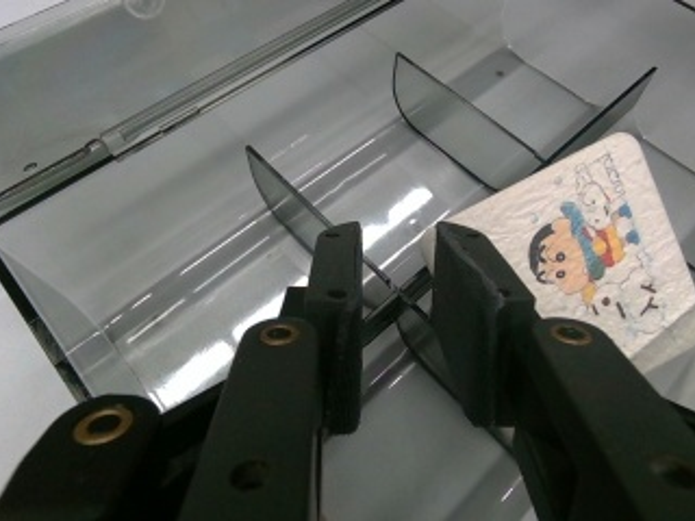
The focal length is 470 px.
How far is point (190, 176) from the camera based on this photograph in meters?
0.16

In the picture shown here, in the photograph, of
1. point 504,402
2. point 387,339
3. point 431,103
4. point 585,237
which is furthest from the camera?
point 431,103

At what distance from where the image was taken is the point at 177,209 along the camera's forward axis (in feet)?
0.50

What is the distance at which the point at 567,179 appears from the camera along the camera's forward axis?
10.7 cm

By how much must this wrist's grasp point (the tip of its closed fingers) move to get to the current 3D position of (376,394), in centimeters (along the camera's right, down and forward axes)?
(-0.6, 3.3, 1.3)

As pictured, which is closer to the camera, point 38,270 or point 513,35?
point 38,270

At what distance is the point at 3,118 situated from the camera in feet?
0.55

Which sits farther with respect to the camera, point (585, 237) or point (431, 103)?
point (431, 103)

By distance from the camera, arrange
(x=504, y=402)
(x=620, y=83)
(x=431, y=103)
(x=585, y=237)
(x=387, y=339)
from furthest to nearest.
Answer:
(x=620, y=83)
(x=431, y=103)
(x=387, y=339)
(x=585, y=237)
(x=504, y=402)

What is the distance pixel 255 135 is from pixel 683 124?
0.16m

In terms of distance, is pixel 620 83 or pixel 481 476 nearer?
pixel 481 476

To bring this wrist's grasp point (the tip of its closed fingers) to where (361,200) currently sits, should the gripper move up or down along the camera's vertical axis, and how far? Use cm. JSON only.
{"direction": "up", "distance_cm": 2.1}

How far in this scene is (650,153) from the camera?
164 millimetres

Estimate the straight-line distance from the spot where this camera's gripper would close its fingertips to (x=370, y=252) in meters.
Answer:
0.03

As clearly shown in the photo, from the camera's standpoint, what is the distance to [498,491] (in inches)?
4.47

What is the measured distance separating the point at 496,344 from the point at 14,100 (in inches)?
7.46

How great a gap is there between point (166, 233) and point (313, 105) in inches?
2.75

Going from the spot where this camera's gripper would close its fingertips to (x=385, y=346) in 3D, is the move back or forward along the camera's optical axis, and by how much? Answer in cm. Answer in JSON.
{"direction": "forward", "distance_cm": 1.9}

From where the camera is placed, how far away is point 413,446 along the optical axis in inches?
4.66

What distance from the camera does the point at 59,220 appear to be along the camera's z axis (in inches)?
5.88

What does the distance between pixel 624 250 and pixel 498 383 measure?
6.4 centimetres

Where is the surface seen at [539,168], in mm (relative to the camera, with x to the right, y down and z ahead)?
(54, -26, 129)

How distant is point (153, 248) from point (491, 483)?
0.12 meters

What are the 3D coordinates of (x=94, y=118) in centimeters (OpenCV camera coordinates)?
(-8.9, -5.0, 16.9)

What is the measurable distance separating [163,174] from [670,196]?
0.17 meters

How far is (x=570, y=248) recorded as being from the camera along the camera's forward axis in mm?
105

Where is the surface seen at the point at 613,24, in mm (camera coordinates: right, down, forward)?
(115, -102, 198)
